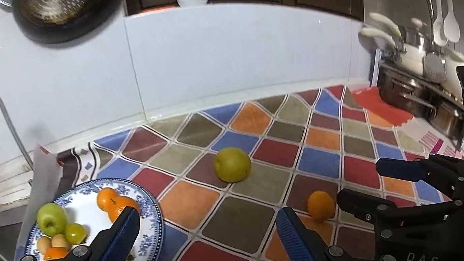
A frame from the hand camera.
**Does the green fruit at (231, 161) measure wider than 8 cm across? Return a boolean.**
False

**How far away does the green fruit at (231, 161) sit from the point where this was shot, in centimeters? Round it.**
The camera is 27 cm from the green fruit at (231, 161).

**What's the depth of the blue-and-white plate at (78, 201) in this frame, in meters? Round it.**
Around 0.28 m.

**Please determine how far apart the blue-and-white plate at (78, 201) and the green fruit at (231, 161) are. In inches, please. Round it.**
The distance is about 10 in.

